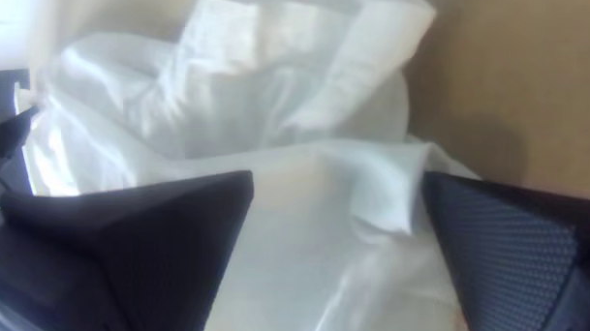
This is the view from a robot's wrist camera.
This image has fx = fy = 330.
pixel <104, 5> depth (from camera): 285 mm
pixel <281, 91> distance to camera: 149 mm
point-to-point distance pixel <104, 5>–pixel <533, 96>: 380 mm
spatial distance pixel <572, 171> to pixel <582, 0>: 74 mm
distance pixel <281, 91> to pixel <185, 202>: 85 mm
pixel <572, 171> distance to camera: 107 mm
pixel <553, 161> range from camera: 111 mm
pixel <533, 96>/pixel <185, 202> closer to camera: pixel <185, 202>
